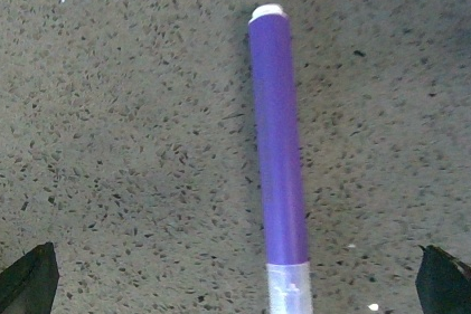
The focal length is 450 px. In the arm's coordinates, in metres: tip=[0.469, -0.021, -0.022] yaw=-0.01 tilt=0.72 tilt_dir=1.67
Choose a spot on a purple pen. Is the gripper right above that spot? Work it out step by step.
Purple pen: pixel (271, 40)
Spot straight below the gripper: (228, 260)
Gap right in the picture ≈ 0.014 m
Gap up in the picture ≈ 0.080 m
Picture right, in the arm's axes = (cos(yaw), sin(yaw)) = (cos(-0.01), sin(-0.01)) = (1.000, -0.010)
Picture up, in the arm's axes = (-sin(yaw), cos(yaw)) = (0.010, 1.000)
Move = gap right * picture right + gap up * picture up = 0.014 * (1.000, -0.010) + 0.080 * (0.010, 1.000) = (0.015, 0.080) m
New position = tip + move = (0.469, -0.021) + (0.015, 0.080) = (0.484, 0.059) m
Distance to move = sqrt(0.015^2 + 0.080^2) = 0.081 m
Lined up (within 0.02 m)? 0.081 >= 0.02, so no
